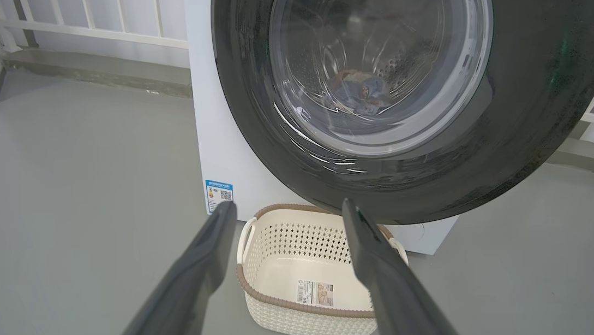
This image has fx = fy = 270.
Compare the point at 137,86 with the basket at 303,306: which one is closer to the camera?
The basket at 303,306.
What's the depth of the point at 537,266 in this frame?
65.3 cm.
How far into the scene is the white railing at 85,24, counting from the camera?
119.3 cm.
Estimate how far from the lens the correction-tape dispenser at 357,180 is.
Not found.
